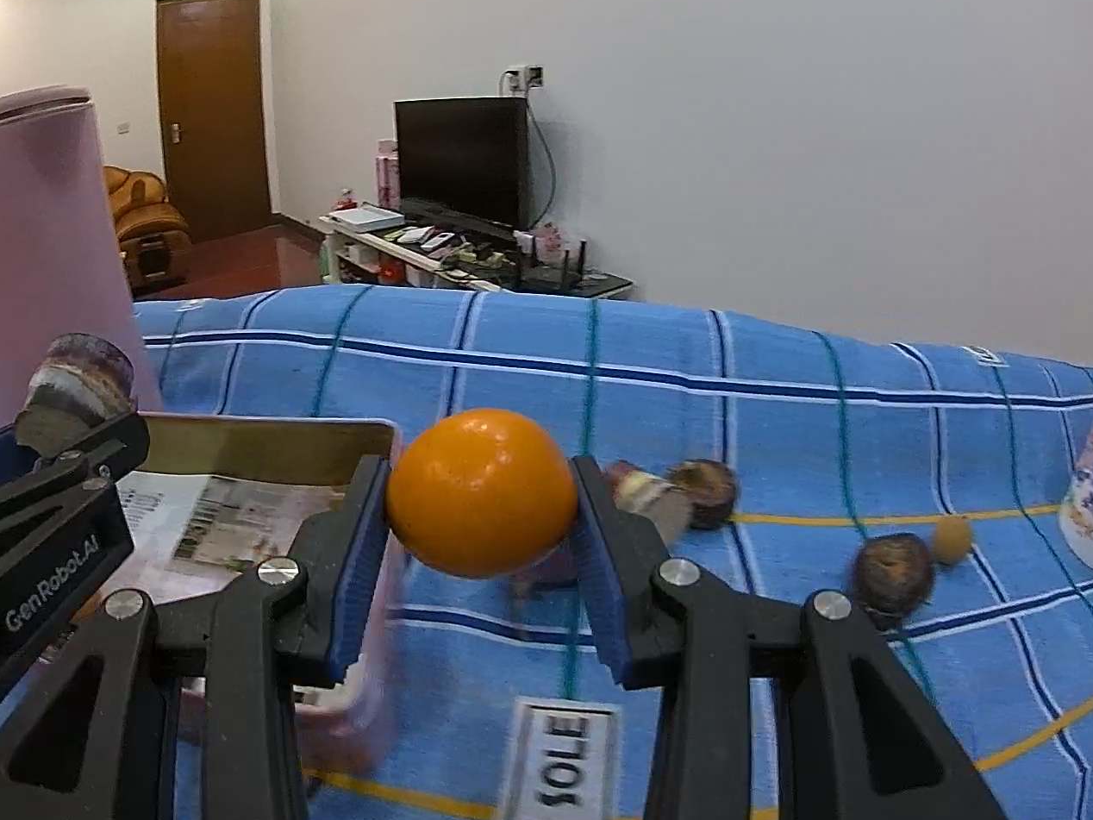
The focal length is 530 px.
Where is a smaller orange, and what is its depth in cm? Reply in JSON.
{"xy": [484, 492], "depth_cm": 9.3}
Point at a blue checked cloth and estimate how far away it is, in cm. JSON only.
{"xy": [757, 403], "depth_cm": 27.4}
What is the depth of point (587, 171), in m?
1.619
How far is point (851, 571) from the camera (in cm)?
18.8
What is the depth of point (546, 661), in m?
0.175
